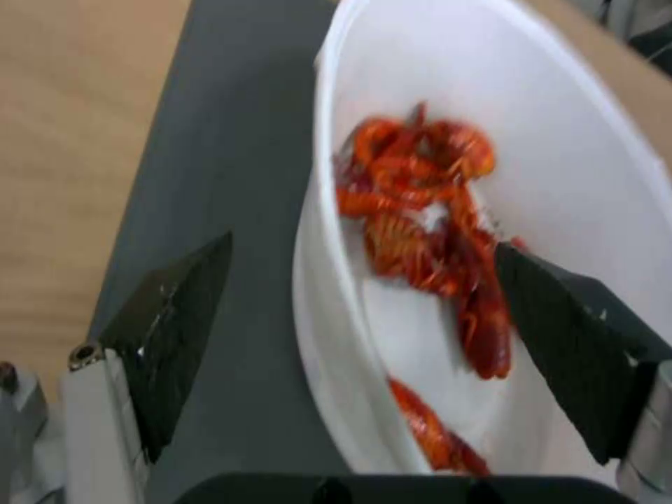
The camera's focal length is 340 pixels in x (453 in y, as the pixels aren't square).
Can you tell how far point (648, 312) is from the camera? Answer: 192 mm
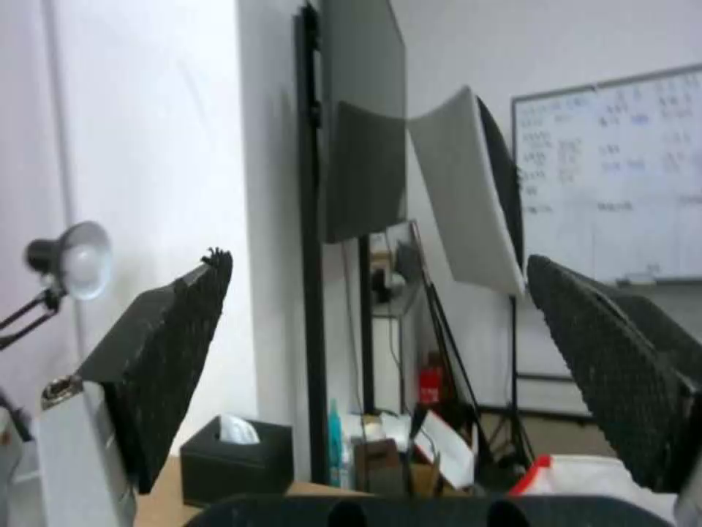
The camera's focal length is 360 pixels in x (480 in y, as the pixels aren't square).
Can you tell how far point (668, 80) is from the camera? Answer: 2165 mm
